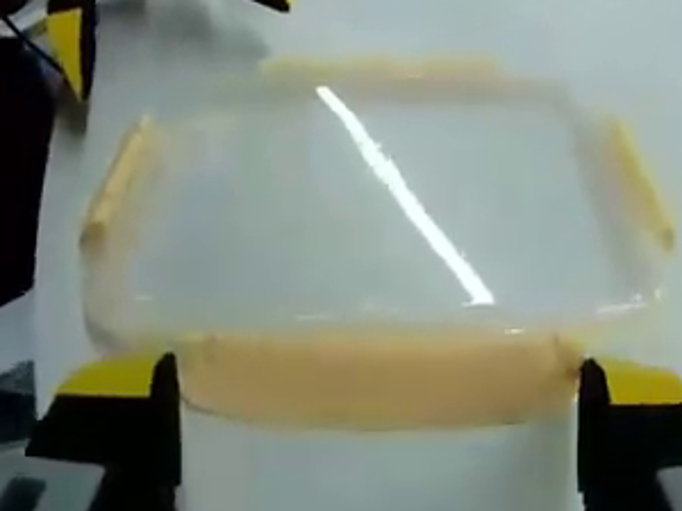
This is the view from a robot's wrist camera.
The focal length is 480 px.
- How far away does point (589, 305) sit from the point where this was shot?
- 14.9 centimetres
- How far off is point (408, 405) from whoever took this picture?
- 13.6 centimetres
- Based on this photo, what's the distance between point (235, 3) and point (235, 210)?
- 19.3 centimetres
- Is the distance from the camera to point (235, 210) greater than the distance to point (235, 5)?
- Nope
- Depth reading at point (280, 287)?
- 16.2 centimetres
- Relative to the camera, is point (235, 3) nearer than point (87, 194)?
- Nope
